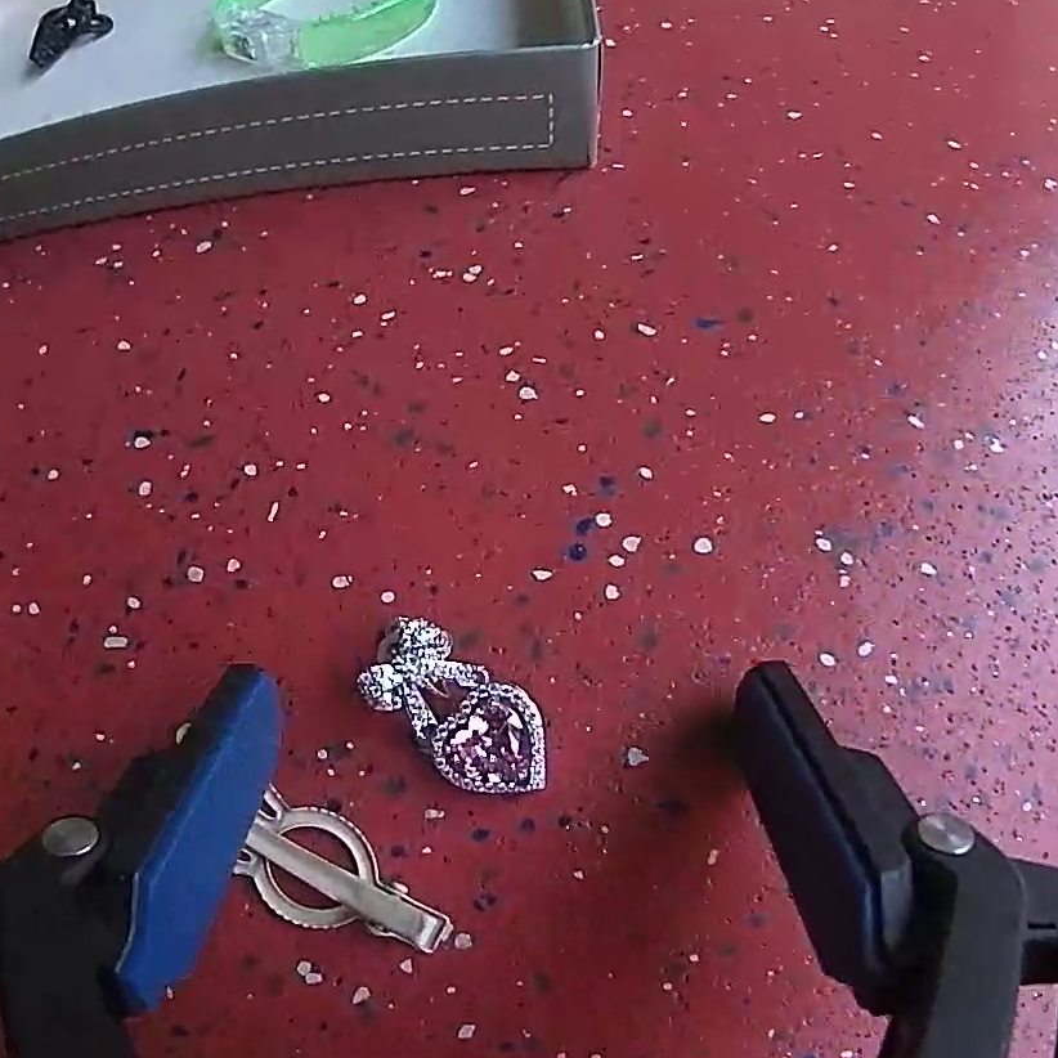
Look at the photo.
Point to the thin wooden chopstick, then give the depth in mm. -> The camera can't see the thin wooden chopstick from here.
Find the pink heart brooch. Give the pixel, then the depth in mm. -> (462, 717), 118 millimeters
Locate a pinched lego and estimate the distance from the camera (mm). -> I don't see a pinched lego.
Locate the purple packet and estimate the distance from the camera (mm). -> I can't find the purple packet in this picture.
